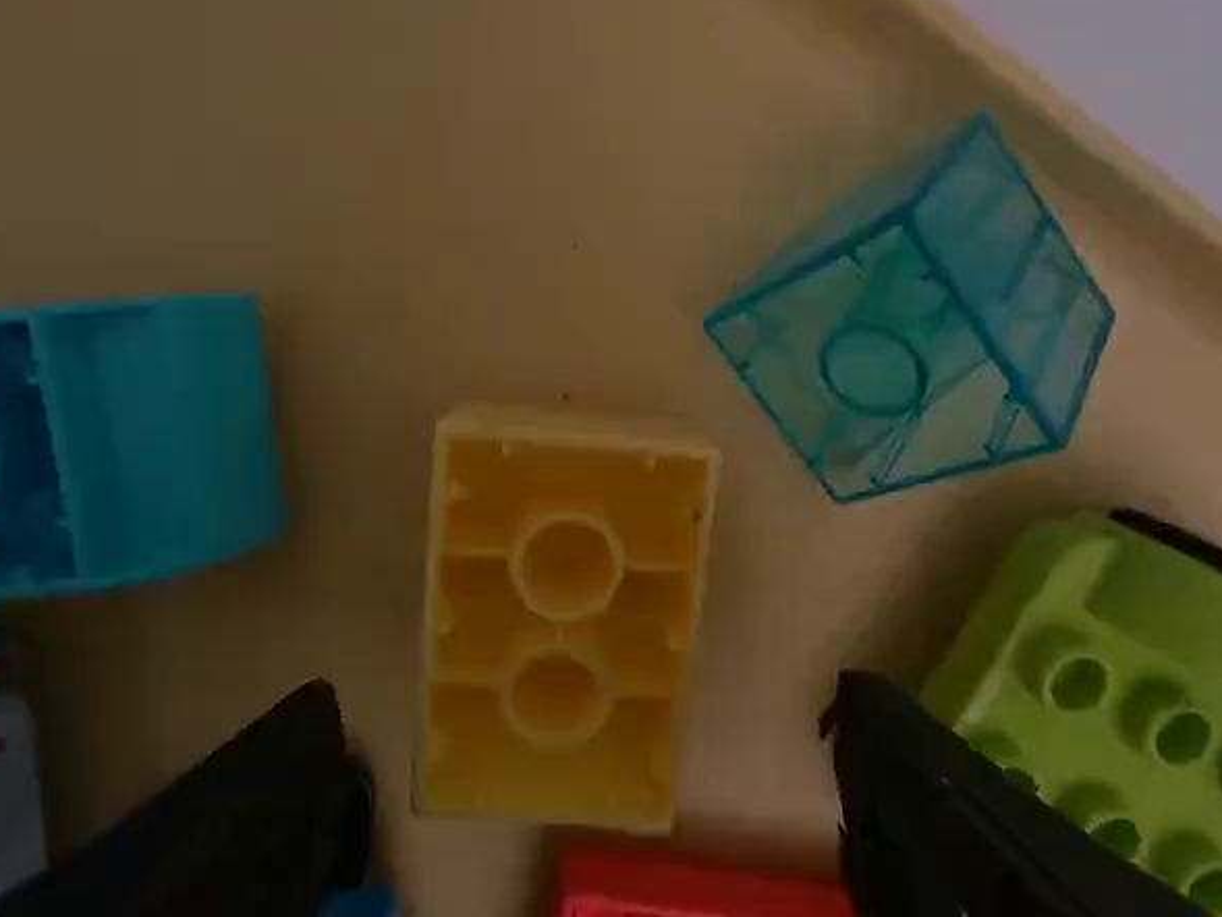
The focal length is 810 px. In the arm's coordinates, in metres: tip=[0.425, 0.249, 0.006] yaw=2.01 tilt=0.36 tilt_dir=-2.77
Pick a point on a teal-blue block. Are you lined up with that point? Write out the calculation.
Teal-blue block: pixel (167, 440)
Spot straight below the gripper: (592, 713)
Gap right in the image ≈ -0.050 m
Gap up in the image ≈ 0.033 m
Image right, in the arm's axes = (cos(yaw), sin(yaw)) = (cos(2.01), sin(2.01)) = (-0.425, 0.905)
Image up, in the arm's axes = (-sin(yaw), cos(yaw)) = (-0.905, -0.425)
Move = gap right × image right + gap up × image up = -0.050 × (-0.425, 0.905) + 0.033 × (-0.905, -0.425) = (-0.009, -0.059) m
New position = tip + move = (0.425, 0.249) + (-0.009, -0.059) = (0.416, 0.190) m
Distance to move = √((-0.009)² + (-0.059)²) = 0.060 m
Lined up (within 0.02 m)? 0.060 ≥ 0.02, so no
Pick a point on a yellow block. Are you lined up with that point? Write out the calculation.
Yellow block: pixel (554, 772)
Spot straight below the gripper: (592, 713)
Gap right in the image ≈ -0.005 m
Gap up in the image ≈ -0.008 m
Image right, in the arm's axes = (cos(yaw), sin(yaw)) = (cos(2.01), sin(2.01)) = (-0.425, 0.905)
Image up, in the arm's axes = (-sin(yaw), cos(yaw)) = (-0.905, -0.425)
Move = gap right × image right + gap up × image up = -0.005 × (-0.425, 0.905) + (-0.008) × (-0.905, -0.425) = (0.009, -0.001) m
New position = tip + move = (0.425, 0.249) + (0.009, -0.001) = (0.434, 0.248) m
Distance to move = √(0.009² + (-0.001)²) = 0.009 m
Lined up (within 0.02 m)? 0.009 < 0.02, so yes
